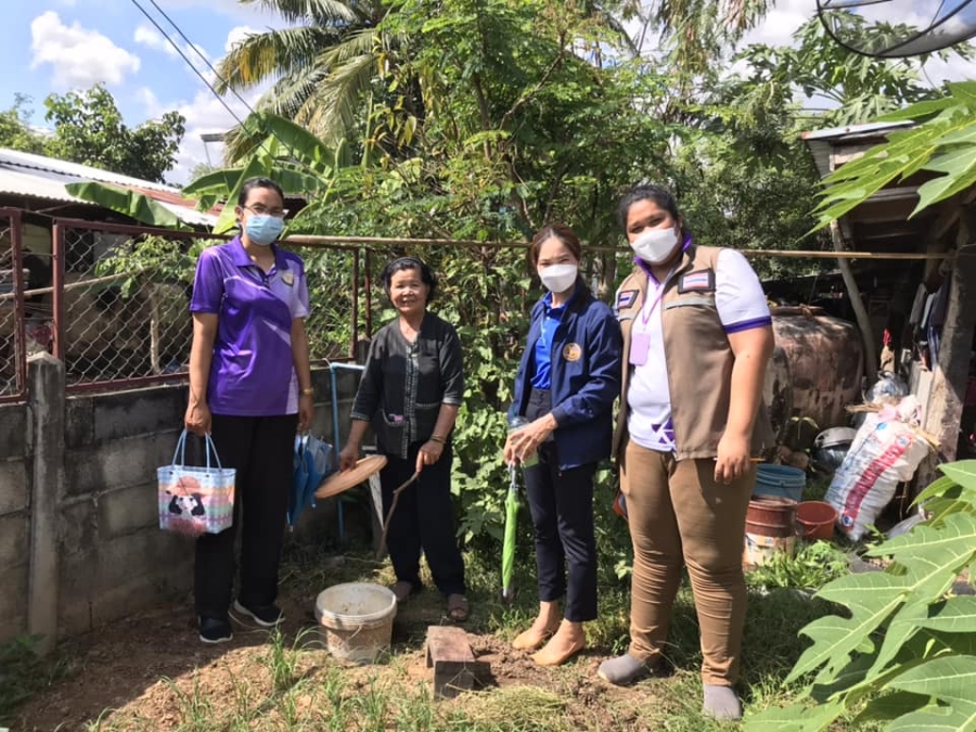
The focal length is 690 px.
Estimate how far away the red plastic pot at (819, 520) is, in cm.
491.8
